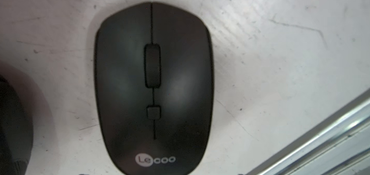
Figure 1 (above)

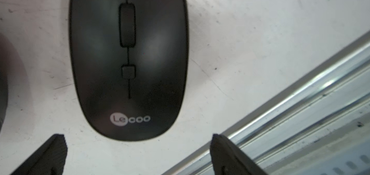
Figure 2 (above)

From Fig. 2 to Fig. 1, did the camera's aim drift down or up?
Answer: up
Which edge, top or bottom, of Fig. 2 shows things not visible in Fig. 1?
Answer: bottom
